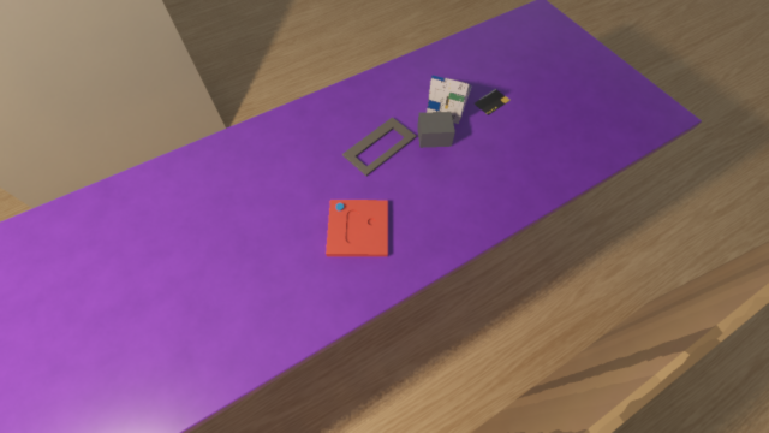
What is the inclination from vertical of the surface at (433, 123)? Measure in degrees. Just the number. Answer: 90
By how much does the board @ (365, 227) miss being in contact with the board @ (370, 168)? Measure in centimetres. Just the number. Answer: 7.3
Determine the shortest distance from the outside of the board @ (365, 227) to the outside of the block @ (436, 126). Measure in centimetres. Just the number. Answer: 18.0
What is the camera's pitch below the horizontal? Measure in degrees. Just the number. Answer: 61
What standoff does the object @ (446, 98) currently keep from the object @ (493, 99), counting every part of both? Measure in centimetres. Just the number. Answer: 2.1
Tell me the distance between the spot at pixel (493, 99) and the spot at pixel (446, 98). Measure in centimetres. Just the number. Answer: 17.5
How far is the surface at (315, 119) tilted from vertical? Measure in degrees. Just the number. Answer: 90
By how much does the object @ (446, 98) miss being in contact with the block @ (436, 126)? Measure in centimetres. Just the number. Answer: 1.6
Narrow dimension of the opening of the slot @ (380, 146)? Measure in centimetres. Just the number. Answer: 4.3
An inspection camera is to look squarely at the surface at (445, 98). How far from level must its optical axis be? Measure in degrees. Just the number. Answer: 0
